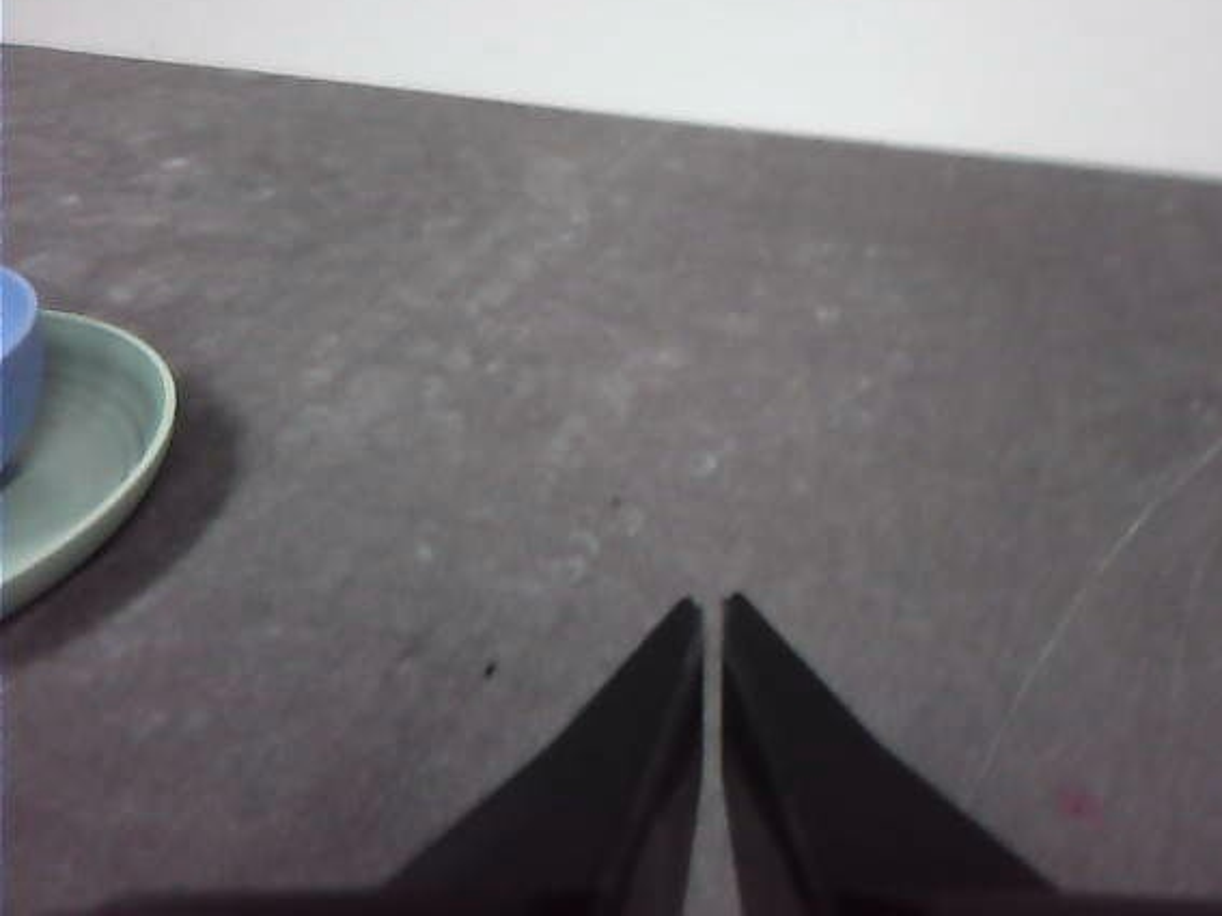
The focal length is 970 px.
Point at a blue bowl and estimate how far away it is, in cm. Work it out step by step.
Position in the image: (22, 328)
Endpoints: (21, 279), (21, 445)
Apparent size = 445 − 279 = 166 px
Actual size ≈ 5.5 cm
Distance from the camera = focal length × actual size / apparent size = 970 × 5.5 / 166 = 32.1 cm
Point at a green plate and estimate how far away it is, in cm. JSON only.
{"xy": [89, 462], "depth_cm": 33.3}
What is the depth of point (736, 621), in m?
0.113
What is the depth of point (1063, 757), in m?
0.260
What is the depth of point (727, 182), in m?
0.619
